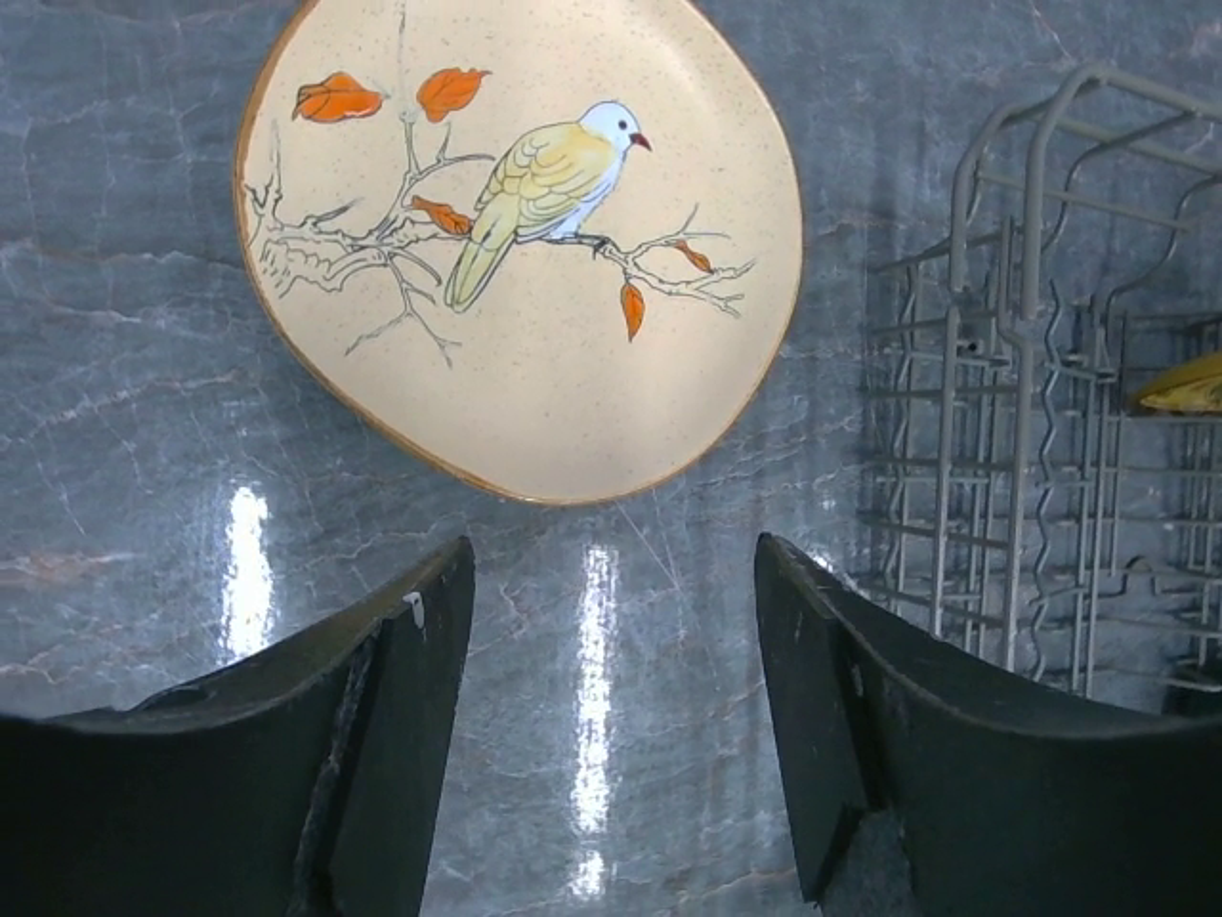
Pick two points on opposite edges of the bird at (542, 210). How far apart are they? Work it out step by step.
Physical size ≈ 3.9 cm
Edges: (492, 172), (580, 239)
Size in pixels = √((580 − 492)² + (239 − 172)²) = 111 px
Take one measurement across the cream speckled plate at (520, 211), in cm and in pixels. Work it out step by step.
Physical size ≈ 20.1 cm
Edges: (245, 251), (800, 251)
Size in pixels = 800 − 245 = 555 px
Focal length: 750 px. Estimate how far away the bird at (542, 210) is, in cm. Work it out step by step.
Distance = focal length × physical size / size in pixels = 750 × 3.9 / 111 = 26.4 cm
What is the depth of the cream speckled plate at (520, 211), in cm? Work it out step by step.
Distance = focal length × physical size / size in pixels = 750 × 20.1 / 555 = 27.2 cm
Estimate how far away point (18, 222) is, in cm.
23.4
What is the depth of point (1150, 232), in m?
0.435
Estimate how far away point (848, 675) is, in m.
0.089
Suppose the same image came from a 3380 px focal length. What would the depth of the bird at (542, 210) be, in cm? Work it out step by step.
Distance = focal length × physical size / size in pixels = 3380 × 3.9 / 111 = 118.8 cm
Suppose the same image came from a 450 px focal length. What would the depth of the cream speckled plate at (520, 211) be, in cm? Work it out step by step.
Distance = focal length × physical size / size in pixels = 450 × 20.1 / 555 = 16.3 cm
